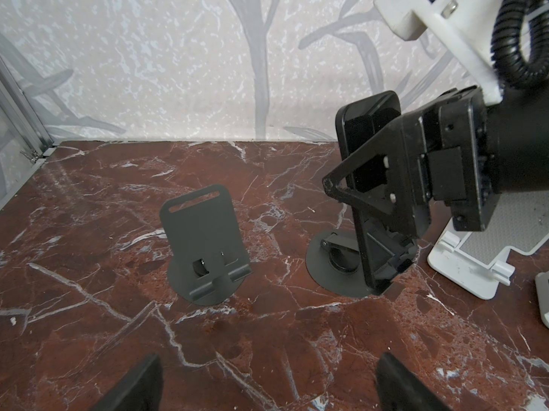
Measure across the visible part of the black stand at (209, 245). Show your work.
Real size ≈ 6.0 cm
Edges: (172, 257), (241, 236)
Size in the image = √((241 - 172)² + (257 - 236)²) = 72 px
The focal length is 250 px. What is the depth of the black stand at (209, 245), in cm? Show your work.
Distance = focal length · real size / size in the image = 250 · 6.0 / 72 = 20.8 cm
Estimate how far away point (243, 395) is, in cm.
19.9
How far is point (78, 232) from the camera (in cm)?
29.8
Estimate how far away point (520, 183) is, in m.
0.130
